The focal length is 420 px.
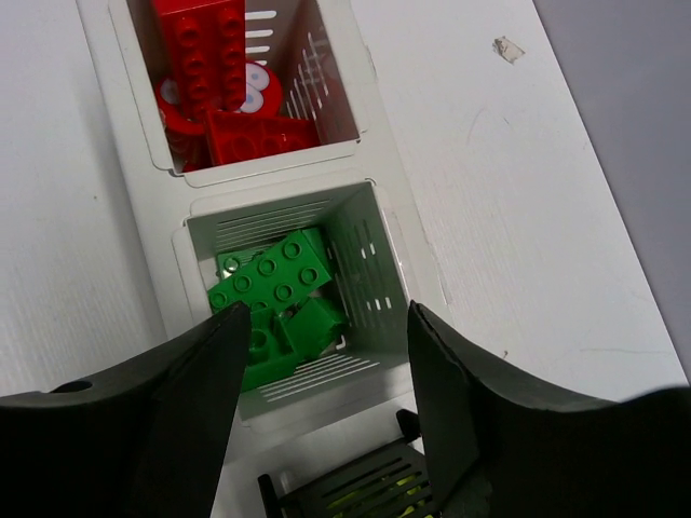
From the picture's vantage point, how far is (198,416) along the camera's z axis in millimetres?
99

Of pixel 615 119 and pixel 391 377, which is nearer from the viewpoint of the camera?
pixel 391 377

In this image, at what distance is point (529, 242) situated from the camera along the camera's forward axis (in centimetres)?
34.9

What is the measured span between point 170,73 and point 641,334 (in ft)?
1.357

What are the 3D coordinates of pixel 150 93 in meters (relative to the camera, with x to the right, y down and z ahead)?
(-0.071, -0.062, 0.152)

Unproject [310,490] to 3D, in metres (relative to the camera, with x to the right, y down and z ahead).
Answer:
(-0.021, 0.132, 0.246)

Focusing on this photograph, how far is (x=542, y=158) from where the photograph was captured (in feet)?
1.200

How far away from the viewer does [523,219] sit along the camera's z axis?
35.1 cm

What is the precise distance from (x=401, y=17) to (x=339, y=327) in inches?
10.48

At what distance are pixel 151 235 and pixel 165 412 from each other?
0.270 feet

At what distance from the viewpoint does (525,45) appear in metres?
0.379

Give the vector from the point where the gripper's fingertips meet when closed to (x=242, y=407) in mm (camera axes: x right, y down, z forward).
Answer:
(-34, 39, 15)

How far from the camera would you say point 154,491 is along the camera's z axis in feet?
0.255

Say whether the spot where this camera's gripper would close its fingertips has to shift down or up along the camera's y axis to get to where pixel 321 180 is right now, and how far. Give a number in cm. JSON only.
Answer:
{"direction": "up", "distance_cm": 5.0}

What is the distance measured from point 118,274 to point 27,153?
91mm

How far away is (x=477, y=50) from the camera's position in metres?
0.363

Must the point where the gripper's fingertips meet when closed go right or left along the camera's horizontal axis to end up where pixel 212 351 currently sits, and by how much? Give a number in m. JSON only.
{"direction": "left", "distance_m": 0.028}

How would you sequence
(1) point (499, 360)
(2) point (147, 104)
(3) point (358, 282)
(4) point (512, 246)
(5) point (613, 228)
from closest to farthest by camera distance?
(1) point (499, 360) < (2) point (147, 104) < (3) point (358, 282) < (4) point (512, 246) < (5) point (613, 228)

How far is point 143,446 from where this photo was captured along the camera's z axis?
7.2 cm

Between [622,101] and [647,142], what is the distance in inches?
1.58

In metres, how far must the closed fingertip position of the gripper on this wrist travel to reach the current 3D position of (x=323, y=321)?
0.082

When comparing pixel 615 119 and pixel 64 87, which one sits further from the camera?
pixel 615 119

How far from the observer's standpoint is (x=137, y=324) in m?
0.258

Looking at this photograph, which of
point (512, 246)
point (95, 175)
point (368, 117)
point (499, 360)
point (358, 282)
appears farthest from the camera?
point (512, 246)

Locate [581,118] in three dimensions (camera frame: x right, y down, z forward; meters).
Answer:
(0.218, -0.136, 0.387)

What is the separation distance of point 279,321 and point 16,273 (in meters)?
0.162

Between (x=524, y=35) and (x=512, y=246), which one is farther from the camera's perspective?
(x=524, y=35)
